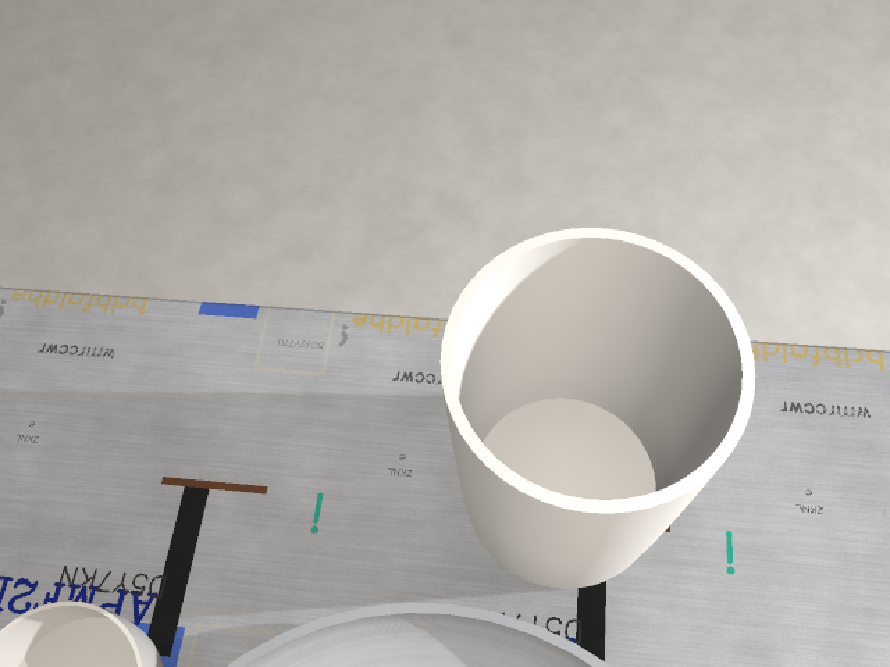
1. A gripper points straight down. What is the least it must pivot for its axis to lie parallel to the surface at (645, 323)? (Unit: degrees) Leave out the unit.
0
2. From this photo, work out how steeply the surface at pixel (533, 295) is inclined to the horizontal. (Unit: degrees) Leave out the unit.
90
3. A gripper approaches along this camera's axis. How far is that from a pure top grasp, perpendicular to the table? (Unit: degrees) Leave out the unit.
26
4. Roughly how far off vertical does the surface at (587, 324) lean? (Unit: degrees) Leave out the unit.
1
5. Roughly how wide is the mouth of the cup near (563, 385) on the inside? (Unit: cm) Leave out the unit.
7.4
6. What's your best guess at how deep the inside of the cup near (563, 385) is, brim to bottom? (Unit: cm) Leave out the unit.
11.9
